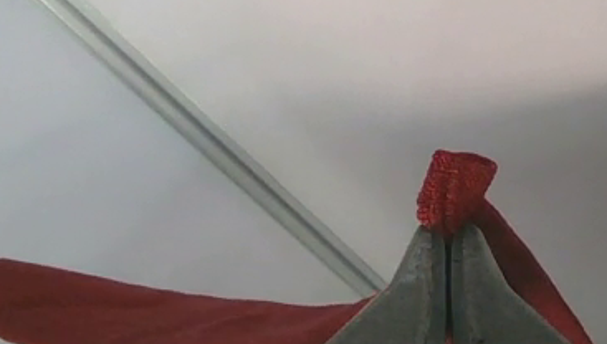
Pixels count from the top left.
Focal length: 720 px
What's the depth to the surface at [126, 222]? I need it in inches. The surface at [126, 222] sits about 33.3 inches away.
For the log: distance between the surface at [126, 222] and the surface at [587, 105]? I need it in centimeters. About 56.7 centimeters, straight-line.
